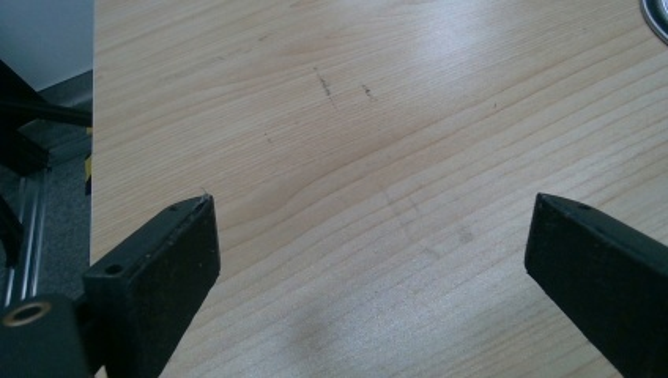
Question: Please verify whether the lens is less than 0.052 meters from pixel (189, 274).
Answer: no

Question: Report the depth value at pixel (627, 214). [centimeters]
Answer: 14

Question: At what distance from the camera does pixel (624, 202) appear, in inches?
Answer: 6

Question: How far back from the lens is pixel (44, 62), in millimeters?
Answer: 1177

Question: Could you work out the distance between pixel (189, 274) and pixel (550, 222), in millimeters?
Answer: 91

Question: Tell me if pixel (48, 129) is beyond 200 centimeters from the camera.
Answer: no

